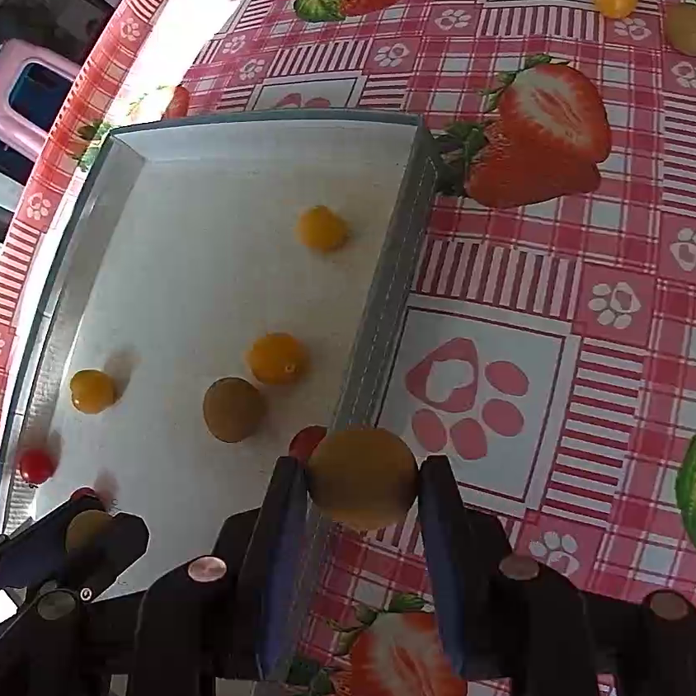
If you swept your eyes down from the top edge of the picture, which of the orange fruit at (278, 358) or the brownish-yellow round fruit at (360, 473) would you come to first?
the orange fruit

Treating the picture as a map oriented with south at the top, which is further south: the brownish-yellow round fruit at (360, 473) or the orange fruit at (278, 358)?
the orange fruit

